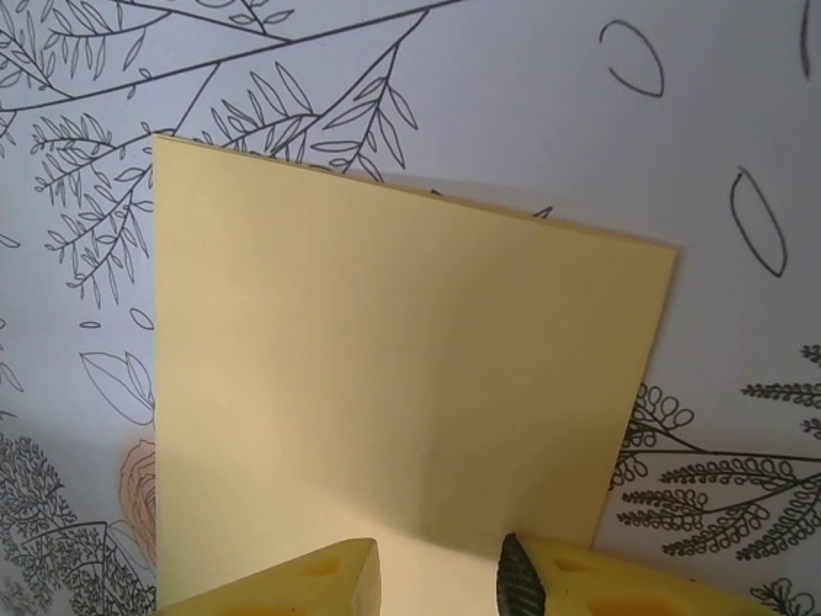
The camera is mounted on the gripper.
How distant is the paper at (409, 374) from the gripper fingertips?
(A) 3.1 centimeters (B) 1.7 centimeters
(A)
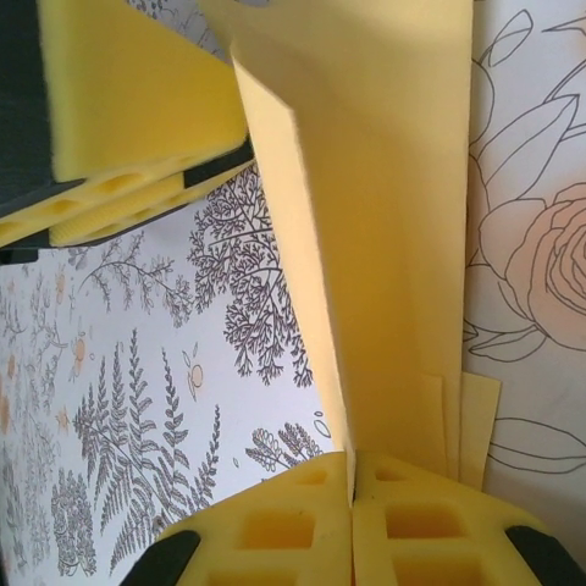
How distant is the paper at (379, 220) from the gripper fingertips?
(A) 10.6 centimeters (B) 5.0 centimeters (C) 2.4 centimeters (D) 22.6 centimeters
(B)
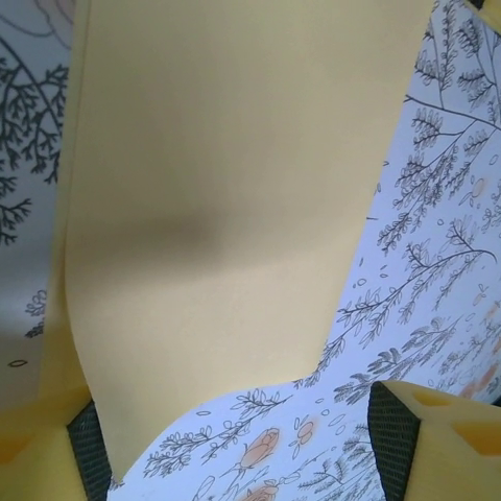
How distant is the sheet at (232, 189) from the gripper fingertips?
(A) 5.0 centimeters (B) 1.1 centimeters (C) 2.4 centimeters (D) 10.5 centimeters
(A)
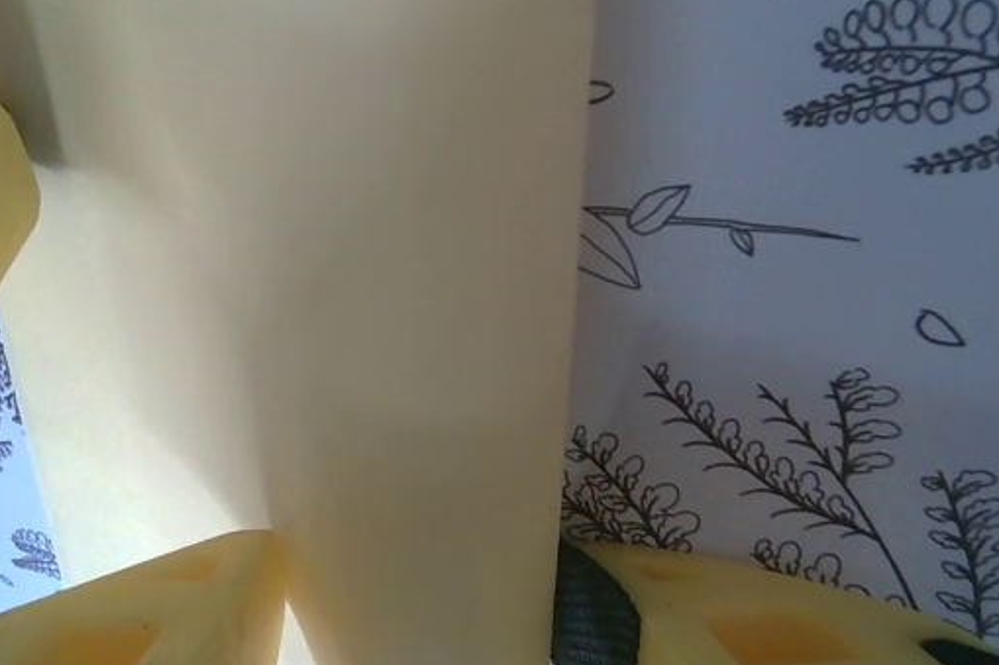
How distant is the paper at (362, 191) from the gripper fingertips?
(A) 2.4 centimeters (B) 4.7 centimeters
(B)
